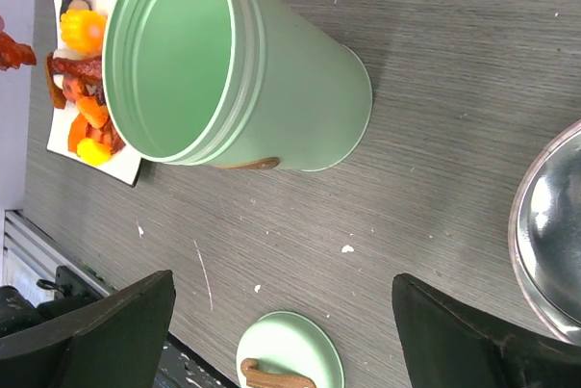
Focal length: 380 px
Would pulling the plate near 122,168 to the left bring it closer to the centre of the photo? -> no
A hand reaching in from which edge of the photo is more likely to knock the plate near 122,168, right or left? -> left
